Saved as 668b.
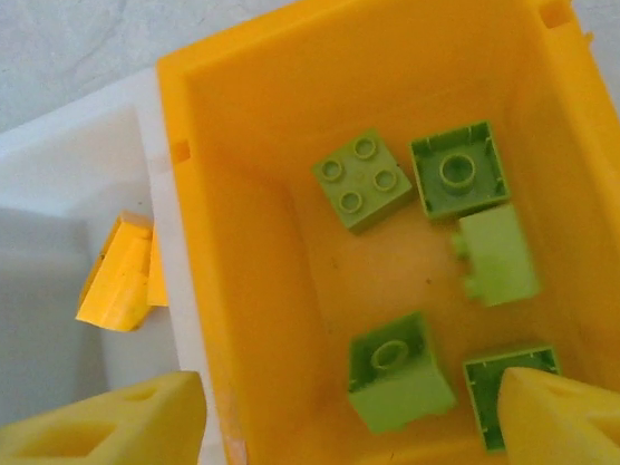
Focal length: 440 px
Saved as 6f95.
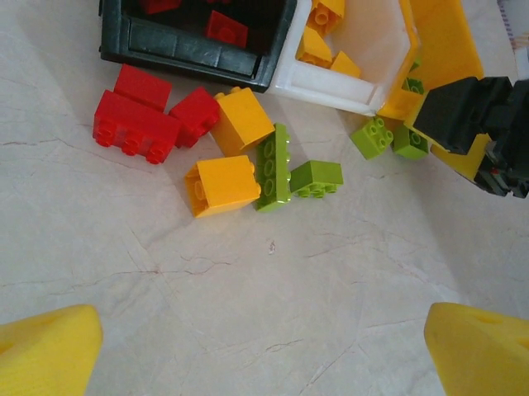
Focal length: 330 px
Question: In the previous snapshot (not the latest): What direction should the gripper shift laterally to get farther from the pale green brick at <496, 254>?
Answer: left

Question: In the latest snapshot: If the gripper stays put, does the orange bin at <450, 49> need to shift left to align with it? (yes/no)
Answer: yes

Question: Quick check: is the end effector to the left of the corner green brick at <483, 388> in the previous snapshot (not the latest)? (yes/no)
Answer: yes

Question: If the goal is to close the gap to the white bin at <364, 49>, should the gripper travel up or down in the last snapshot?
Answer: up

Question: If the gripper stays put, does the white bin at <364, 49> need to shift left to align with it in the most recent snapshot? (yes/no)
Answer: yes

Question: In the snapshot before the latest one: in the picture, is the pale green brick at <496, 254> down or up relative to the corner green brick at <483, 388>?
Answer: up

